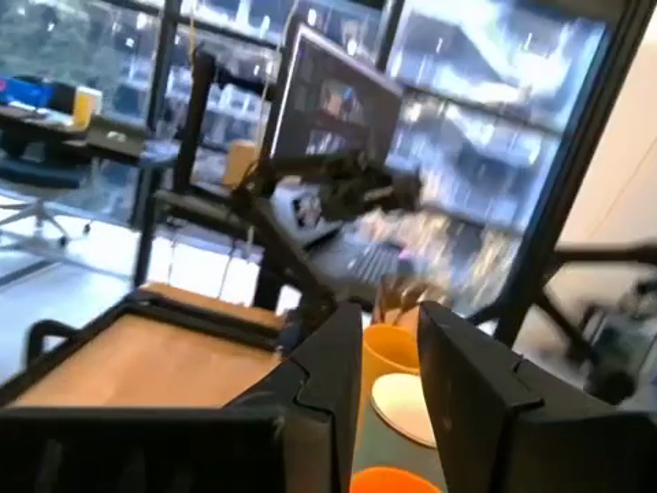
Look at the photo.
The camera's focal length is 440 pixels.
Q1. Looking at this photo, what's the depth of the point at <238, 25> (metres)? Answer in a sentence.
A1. The camera sees the point at <238, 25> at a depth of 3.390 metres.

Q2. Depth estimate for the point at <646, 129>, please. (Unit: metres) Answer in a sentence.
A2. The point at <646, 129> appears at a camera distance of 2.982 metres.

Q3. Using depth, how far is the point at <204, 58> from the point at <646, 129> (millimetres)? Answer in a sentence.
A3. A straight line from the point at <204, 58> to the point at <646, 129> would be 3123 millimetres long.

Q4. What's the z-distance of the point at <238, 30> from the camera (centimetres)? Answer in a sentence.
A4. The camera is separated from the point at <238, 30> by 339.4 centimetres.

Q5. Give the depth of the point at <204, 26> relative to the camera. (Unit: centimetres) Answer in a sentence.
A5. The distance from the camera to the point at <204, 26> is 340.2 centimetres.

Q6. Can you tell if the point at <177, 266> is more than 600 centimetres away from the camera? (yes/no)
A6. no

